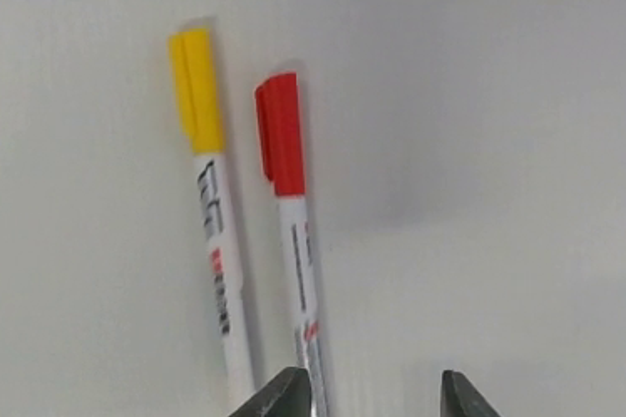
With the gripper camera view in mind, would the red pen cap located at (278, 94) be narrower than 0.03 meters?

Yes.

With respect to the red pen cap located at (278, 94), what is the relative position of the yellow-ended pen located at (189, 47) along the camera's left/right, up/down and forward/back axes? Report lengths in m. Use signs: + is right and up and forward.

-0.027, +0.012, -0.011

